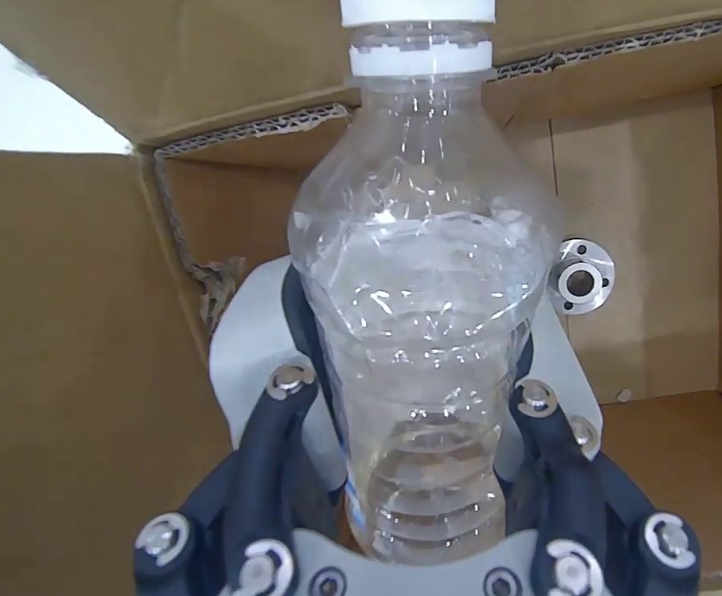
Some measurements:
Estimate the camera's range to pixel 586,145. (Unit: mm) 259 millimetres.
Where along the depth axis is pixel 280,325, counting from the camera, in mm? 106 millimetres.
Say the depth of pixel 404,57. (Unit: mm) 79 millimetres.
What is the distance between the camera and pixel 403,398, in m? 0.096 metres.
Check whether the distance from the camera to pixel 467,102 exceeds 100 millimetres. No.
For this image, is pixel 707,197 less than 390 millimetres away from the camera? Yes.
